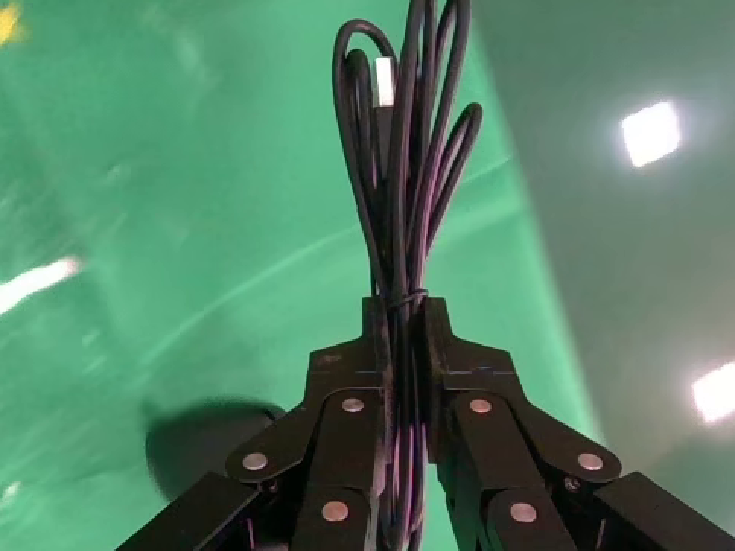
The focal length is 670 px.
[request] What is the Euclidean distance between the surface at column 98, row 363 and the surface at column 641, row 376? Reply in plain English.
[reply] My estimate is 34.1 cm.
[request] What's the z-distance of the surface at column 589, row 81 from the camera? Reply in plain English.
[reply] That's 42.4 cm.
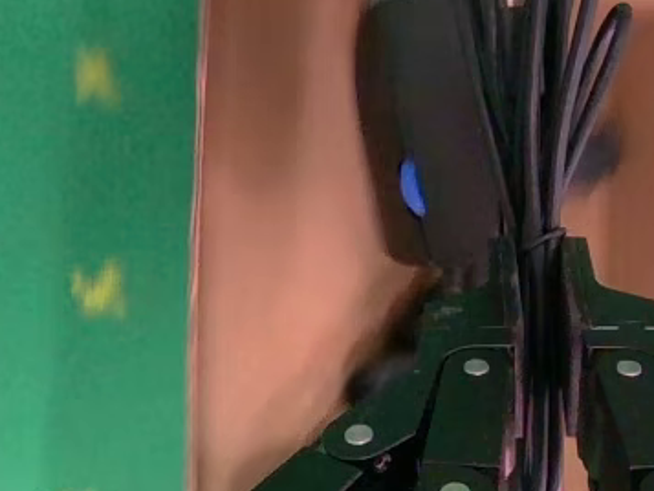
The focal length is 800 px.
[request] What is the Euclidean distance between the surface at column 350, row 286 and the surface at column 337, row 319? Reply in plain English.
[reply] My estimate is 1.3 cm.
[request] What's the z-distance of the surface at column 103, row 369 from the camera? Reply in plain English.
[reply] That's 27.8 cm.
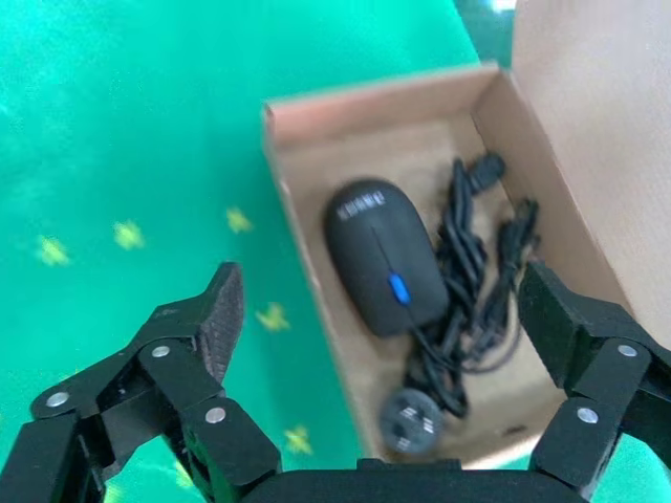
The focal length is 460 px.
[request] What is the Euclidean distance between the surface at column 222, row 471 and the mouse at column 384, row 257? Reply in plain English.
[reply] My estimate is 23.2 cm.
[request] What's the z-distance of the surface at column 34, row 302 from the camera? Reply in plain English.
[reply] That's 26.7 cm.
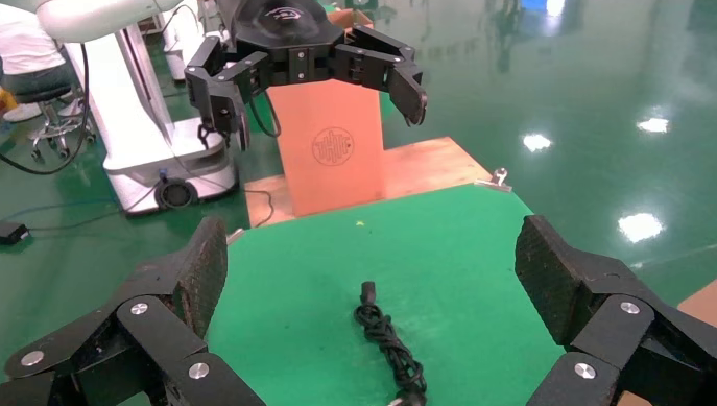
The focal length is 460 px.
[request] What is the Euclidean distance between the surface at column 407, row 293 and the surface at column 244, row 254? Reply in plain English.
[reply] My estimate is 29.0 cm.
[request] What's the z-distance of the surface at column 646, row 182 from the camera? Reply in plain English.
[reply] That's 91.7 cm.
